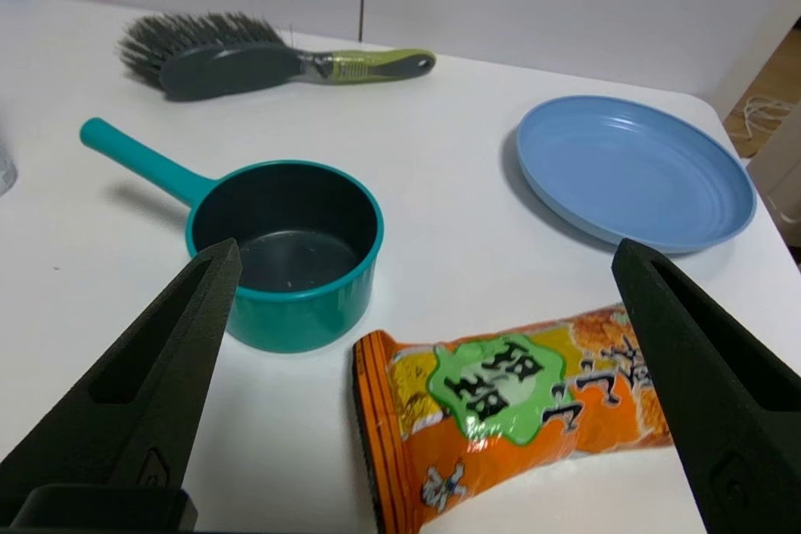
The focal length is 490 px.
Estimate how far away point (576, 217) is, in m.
0.37
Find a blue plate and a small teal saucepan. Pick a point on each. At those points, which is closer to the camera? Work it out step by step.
Blue plate: at (629, 171), depth: about 44.2 cm
Small teal saucepan: at (299, 213), depth: about 34.8 cm
Comparison: 34.8 < 44.2
Closer to the camera: small teal saucepan
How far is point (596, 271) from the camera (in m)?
0.37
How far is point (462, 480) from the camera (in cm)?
21.8
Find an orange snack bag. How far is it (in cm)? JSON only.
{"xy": [481, 406], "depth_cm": 22.9}
